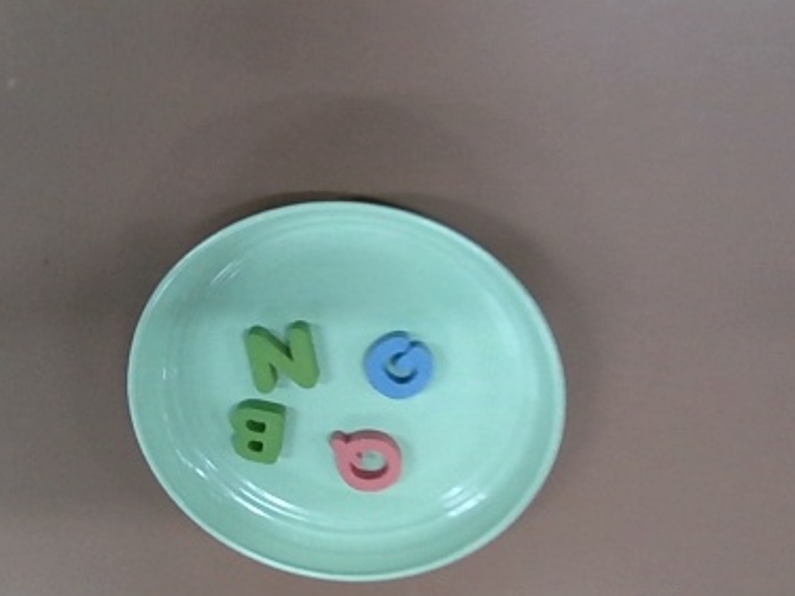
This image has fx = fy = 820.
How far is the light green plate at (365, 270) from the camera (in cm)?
37.0
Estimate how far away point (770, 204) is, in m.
0.360
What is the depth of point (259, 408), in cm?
39.3
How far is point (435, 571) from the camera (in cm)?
44.4
